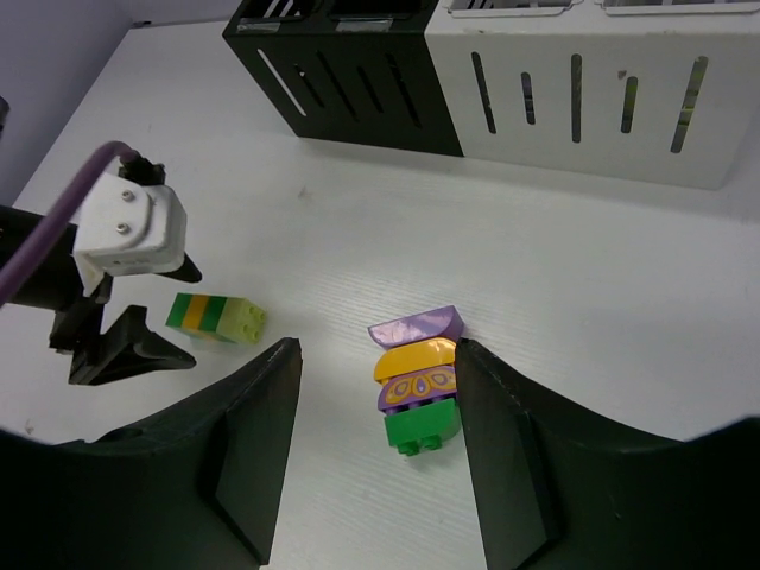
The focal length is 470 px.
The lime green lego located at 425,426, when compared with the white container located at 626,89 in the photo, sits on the left.
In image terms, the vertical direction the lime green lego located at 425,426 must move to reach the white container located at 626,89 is up.
